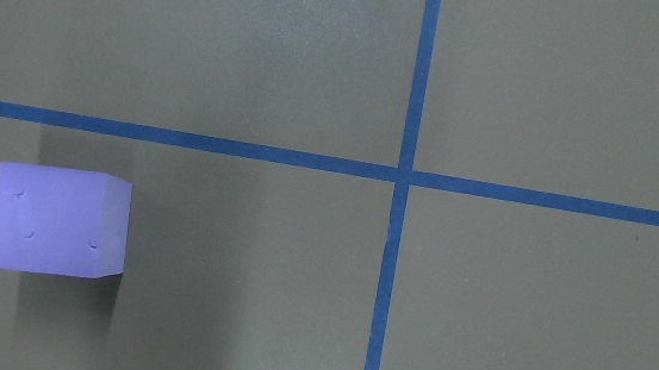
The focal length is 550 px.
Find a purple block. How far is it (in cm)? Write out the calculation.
Position in the image: (58, 219)
Edges: (54, 273), (65, 169)
Apparent size = sqrt((65 - 54)^2 + (273 - 169)^2) = 105 px
Actual size: about 5.9 cm
Distance from the camera = focal length * actual size / apparent size = 550 * 5.9 / 105 = 30.9 cm
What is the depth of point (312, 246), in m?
0.371
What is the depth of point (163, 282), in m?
0.369
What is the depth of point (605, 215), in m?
0.374
